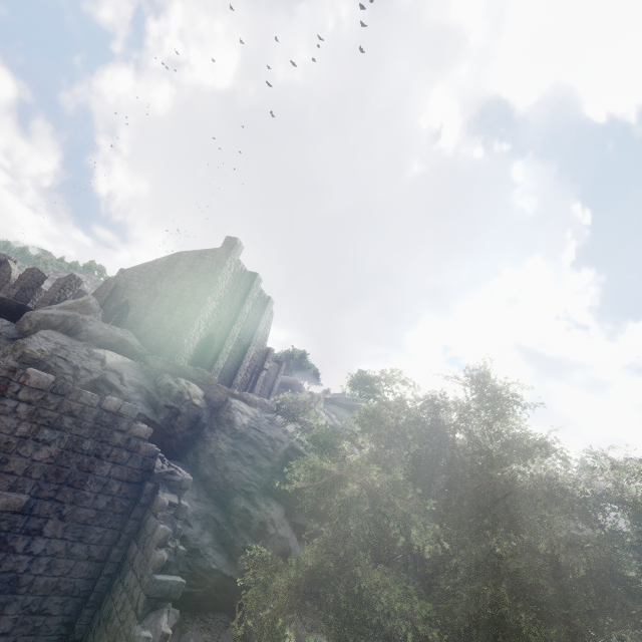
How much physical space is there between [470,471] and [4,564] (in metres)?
11.9

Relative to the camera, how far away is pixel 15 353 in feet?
52.3

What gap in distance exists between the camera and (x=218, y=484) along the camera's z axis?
16.4 metres

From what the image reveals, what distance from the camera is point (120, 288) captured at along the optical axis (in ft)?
93.0

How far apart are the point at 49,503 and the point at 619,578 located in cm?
1319

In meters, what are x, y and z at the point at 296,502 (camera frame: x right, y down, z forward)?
(-1.38, 10.20, 18.08)

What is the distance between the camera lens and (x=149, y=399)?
17766 mm

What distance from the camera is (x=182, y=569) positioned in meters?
13.2

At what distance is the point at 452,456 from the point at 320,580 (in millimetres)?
4501

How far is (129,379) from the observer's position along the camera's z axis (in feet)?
57.3

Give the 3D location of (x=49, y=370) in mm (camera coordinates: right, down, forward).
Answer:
(-13525, 2475, 16000)

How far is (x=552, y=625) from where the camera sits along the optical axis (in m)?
6.33

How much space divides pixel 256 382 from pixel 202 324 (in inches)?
525

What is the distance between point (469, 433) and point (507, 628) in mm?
3925

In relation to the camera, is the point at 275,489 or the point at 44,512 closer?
the point at 44,512

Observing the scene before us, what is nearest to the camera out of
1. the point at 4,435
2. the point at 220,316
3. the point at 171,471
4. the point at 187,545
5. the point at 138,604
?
the point at 138,604

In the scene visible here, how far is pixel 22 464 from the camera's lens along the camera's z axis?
853cm

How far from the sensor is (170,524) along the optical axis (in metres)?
9.22

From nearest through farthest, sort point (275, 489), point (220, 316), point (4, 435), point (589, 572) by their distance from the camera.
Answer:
point (589, 572) → point (4, 435) → point (275, 489) → point (220, 316)

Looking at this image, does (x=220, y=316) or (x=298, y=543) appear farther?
(x=220, y=316)

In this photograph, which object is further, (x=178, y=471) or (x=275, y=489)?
(x=275, y=489)

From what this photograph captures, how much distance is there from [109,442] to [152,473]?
1.66 meters

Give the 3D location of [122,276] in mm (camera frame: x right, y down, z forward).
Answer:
(-17879, -4028, 28969)
